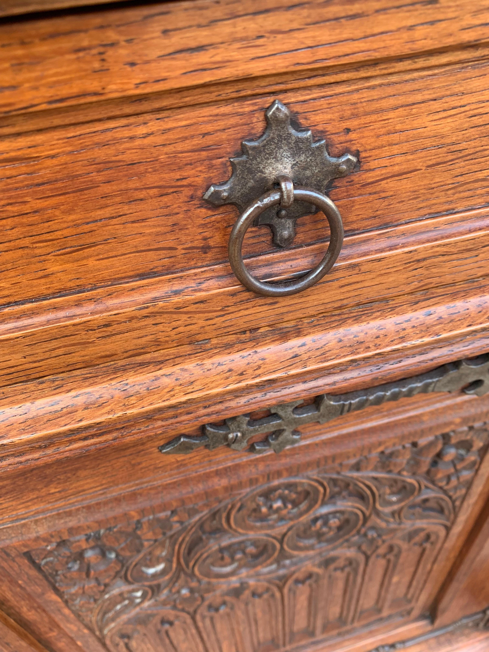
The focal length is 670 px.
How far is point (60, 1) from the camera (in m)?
0.25
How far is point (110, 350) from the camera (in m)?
0.36
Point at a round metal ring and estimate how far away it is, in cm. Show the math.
Position in the image: (310, 275)
Edge pixels: (235, 272), (338, 210)
Apparent span = sqrt((338 - 235)^2 + (272 - 210)^2) = 120 px
True span ≈ 6.0 cm
Distance from the camera = focal length * true span / apparent span = 670 * 6.0 / 120 = 33.5 cm
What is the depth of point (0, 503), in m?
0.44
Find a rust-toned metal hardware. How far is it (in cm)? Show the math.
Position in the image: (281, 193)
Edge pixels: (272, 295), (287, 109)
Apparent span = sqrt((287 - 272)^2 + (295 - 109)^2) = 187 px
True span ≈ 8.9 cm
Distance from the camera = focal length * true span / apparent span = 670 * 8.9 / 187 = 31.9 cm
